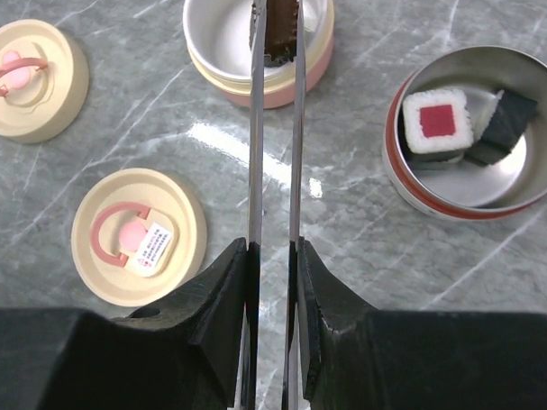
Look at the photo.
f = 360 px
Which one is closer up, the spot at <208, 301> or the spot at <145, 250>?
Answer: spot at <208, 301>
Estimate the distance from the camera to the spot at <21, 289>. Answer in cm.
Answer: 33.4
How far is the spot at <111, 99> from me, looking through this camera (cm)?
Answer: 33.8
Give me the depth of the spot at <375, 290>. Answer in cm.
Answer: 27.4
